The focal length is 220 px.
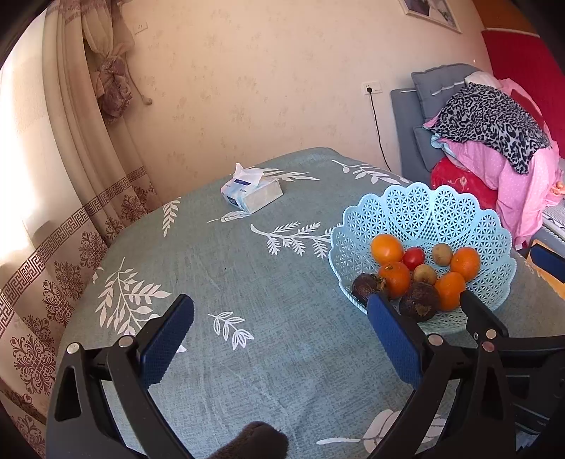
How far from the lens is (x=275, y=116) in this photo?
1.128 m

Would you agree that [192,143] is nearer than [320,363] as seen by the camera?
No

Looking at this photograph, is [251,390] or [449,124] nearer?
[251,390]

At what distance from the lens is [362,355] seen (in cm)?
16.5

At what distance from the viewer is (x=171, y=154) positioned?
106.9 centimetres

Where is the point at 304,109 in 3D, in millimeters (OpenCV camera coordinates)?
(143, -739, 1145)

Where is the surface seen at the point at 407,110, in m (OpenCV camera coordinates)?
(0.906, -0.877, 1.173)

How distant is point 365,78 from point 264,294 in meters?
1.525

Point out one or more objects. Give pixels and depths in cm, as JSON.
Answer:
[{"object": "tissue box", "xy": [251, 192], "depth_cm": 43.2}]

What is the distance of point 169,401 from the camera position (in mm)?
161

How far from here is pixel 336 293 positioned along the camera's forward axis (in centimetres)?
23.6

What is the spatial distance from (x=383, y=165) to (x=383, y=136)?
22.3 centimetres

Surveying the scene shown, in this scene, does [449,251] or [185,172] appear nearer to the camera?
[449,251]

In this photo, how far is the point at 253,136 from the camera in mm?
1152

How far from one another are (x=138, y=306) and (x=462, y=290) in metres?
0.459

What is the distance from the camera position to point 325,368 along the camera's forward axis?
166 millimetres

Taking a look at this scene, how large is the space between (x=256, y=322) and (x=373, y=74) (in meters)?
1.629

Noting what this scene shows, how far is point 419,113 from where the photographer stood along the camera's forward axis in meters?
1.161
